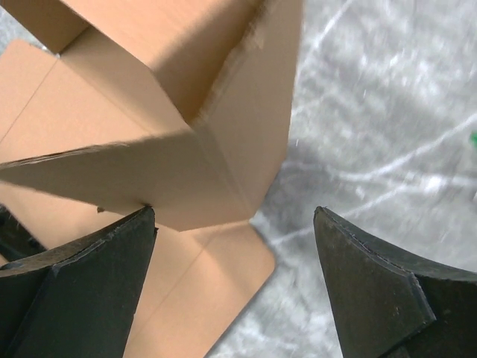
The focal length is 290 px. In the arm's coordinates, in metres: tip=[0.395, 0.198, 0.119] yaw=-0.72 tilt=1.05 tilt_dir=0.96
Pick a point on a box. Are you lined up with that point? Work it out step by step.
Box: at (159, 110)
Where the gripper would land if it went straight down: (263, 219)
Offset right in the picture ≈ -0.100 m
Offset up in the picture ≈ 0.105 m
Picture right, in the arm's axes = (cos(yaw), sin(yaw)) = (cos(-0.72), sin(-0.72)) = (0.752, -0.659)
Picture up, in the arm's axes = (-sin(yaw), cos(yaw)) = (0.659, 0.752)
Move = offset right × picture right + offset up × picture up = -0.100 × (0.752, -0.659) + 0.105 × (0.659, 0.752) = (-0.006, 0.145) m
New position = tip + move = (0.395, 0.198) + (-0.006, 0.145) = (0.389, 0.343) m
Length of the move = √((-0.006)² + 0.145²) = 0.145 m
Lined up (within 0.02 m)? 0.145 ≥ 0.02, so no
